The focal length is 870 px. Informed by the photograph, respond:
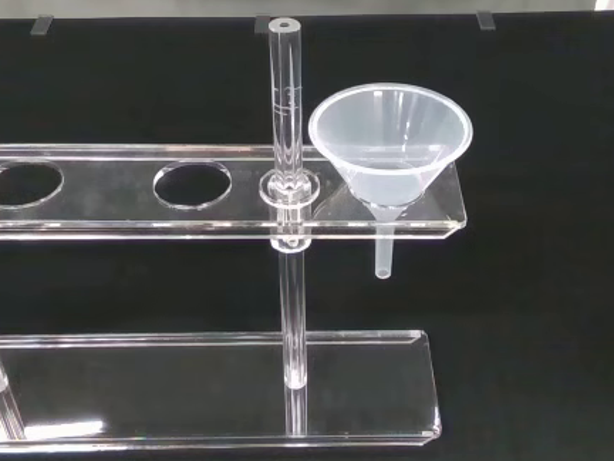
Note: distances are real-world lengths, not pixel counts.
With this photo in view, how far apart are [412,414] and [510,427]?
0.067 m

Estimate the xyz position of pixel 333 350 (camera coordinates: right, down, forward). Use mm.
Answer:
(20, 90, 648)

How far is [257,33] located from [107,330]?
18.85 inches

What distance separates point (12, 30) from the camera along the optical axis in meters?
1.020

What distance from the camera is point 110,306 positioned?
684 mm

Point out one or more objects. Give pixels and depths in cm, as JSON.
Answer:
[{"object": "funnel", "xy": [391, 150], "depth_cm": 51.4}]

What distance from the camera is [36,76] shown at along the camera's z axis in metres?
0.943

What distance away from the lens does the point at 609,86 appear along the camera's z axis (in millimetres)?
932

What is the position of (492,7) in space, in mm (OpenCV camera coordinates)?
(266, -320, 1242)

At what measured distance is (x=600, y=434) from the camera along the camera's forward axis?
0.593m

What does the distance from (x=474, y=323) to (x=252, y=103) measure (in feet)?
1.196

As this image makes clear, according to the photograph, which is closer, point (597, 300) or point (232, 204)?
point (232, 204)

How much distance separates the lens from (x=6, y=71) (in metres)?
0.948

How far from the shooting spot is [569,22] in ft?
3.412

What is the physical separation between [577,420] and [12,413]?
0.386 metres

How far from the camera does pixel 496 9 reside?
4.079ft

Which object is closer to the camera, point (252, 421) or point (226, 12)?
point (252, 421)

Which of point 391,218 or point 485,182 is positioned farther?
point 485,182
